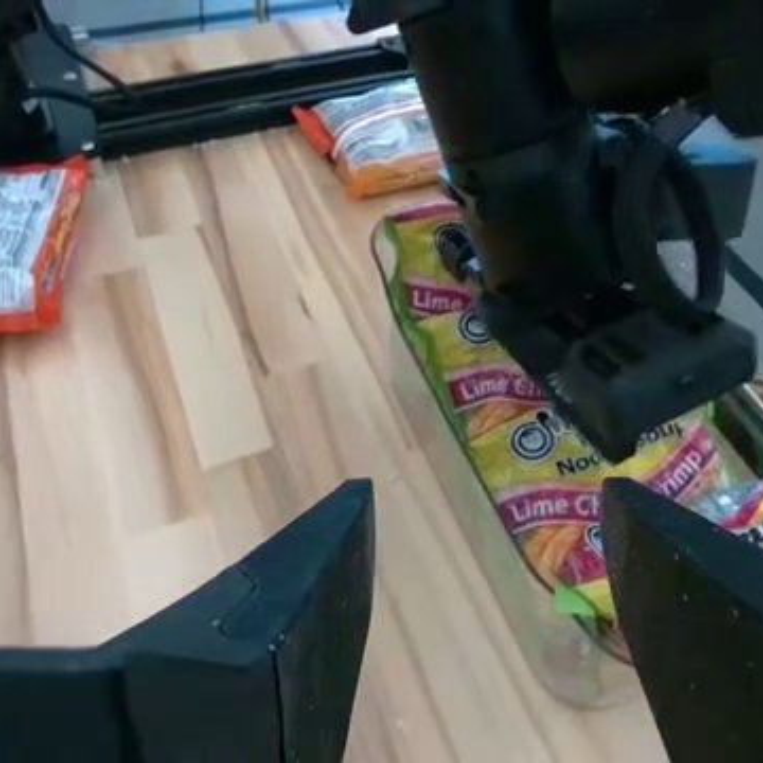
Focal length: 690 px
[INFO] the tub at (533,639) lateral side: right
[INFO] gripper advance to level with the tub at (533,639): 0.174 m
